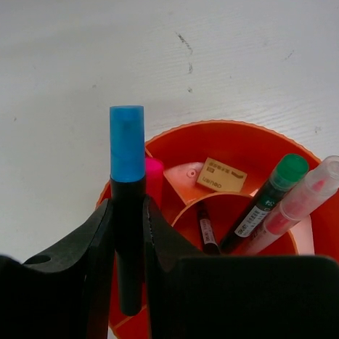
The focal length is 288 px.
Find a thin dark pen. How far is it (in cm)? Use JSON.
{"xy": [205, 226], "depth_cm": 18.8}
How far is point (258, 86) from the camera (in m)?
0.263
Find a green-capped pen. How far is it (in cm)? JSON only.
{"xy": [266, 201], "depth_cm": 11.9}
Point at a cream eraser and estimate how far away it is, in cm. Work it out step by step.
Position in the image: (222, 176)
Opposite edges: (202, 169), (242, 187)
Apparent size = sqrt((242 - 202)**2 + (187 - 169)**2) = 44 px
Real size ~ 3.2 cm
Depth = focal length * real size / apparent size = 288 * 3.2 / 44 = 20.9 cm
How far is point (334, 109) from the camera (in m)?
0.252
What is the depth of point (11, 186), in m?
0.276
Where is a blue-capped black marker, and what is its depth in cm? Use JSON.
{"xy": [128, 179], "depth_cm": 12.5}
